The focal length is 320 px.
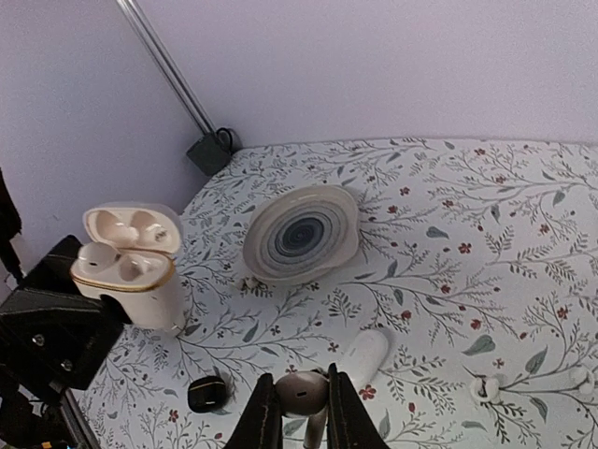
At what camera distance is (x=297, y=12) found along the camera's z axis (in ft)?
1.512

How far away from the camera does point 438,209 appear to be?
0.405 metres

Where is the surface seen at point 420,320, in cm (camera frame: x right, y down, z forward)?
(12.8, 10.4, 31.1)

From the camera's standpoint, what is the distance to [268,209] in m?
0.534

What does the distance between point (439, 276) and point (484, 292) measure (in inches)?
2.24

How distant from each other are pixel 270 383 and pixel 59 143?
708mm

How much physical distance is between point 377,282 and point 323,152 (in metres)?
0.340

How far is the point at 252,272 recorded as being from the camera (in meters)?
0.436

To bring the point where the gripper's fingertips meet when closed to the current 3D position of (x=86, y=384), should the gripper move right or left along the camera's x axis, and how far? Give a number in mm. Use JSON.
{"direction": "left", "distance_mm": 117}

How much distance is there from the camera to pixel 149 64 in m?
0.670

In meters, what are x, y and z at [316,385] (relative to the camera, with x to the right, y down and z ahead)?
(0.004, 0.045, 0.080)

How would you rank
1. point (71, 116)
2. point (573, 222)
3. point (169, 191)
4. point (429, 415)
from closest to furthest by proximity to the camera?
point (429, 415)
point (573, 222)
point (71, 116)
point (169, 191)

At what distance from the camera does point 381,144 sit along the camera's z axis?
22.35 inches

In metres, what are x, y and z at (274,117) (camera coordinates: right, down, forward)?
(-0.057, -0.233, 0.683)

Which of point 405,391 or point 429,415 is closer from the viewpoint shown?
point 429,415

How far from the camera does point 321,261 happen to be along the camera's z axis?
418 mm

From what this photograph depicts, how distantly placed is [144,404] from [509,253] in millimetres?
522

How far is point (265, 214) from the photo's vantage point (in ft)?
1.739

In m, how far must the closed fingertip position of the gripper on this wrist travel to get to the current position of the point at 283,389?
0.016

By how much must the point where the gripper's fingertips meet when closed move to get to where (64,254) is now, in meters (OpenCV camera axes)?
(-0.136, -0.034, 0.053)

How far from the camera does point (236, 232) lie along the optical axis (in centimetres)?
56.7

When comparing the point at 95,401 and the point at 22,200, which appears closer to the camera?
the point at 95,401

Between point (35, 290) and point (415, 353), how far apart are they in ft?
1.036

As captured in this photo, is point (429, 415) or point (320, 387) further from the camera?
point (429, 415)

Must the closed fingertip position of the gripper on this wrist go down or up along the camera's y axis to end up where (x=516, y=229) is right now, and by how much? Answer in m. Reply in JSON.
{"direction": "up", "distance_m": 0.043}

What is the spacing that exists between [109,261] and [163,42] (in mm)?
751

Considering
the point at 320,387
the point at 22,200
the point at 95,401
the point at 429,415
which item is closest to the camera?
the point at 320,387
